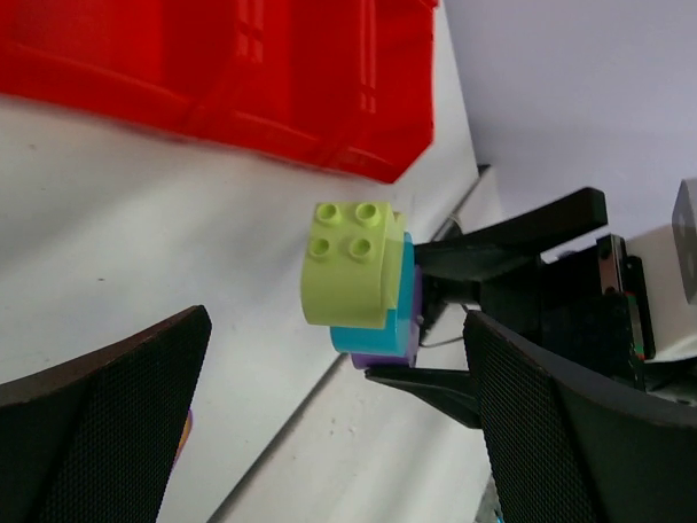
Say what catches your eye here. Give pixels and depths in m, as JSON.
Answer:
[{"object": "red tray", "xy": [217, 64], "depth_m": 0.261}]

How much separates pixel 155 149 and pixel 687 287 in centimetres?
30.3

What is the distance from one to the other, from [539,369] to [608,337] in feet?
0.435

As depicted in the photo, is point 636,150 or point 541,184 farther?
point 541,184

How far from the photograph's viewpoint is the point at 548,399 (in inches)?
3.38

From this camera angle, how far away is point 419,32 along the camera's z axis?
0.448 m

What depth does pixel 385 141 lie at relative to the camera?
0.475m

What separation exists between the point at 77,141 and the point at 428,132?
31.0 centimetres

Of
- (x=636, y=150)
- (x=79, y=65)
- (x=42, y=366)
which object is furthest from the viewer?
(x=636, y=150)

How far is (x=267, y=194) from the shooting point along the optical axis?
1.238ft

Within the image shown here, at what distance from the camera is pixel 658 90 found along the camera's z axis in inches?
23.70

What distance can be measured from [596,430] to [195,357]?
0.113 meters

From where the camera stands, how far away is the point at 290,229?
0.401 m

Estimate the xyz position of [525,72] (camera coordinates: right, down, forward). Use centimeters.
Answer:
(26.7, -28.5, 67.0)

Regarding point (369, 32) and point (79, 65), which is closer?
point (79, 65)

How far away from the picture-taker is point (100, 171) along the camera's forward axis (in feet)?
0.879

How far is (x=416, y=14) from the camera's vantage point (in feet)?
1.471

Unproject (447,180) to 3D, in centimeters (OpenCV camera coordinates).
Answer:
(14.7, -12.0, 66.5)
